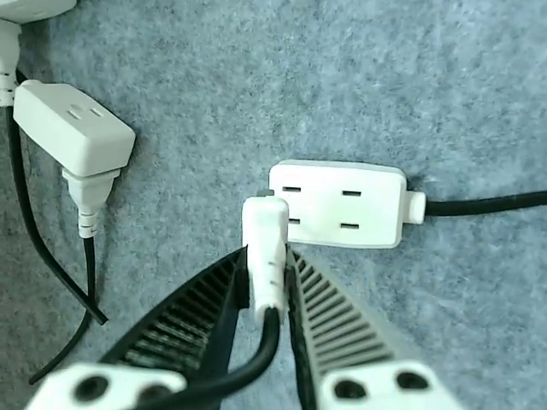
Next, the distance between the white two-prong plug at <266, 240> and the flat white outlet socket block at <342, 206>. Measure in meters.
about 0.033 meters
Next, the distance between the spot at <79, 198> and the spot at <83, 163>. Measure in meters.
about 0.023 meters
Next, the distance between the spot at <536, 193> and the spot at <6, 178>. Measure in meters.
about 0.259 meters
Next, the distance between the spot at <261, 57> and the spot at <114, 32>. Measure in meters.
about 0.072 meters
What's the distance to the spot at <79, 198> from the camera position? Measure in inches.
about 7.0 inches
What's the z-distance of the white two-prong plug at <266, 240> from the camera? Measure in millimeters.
about 125 millimeters
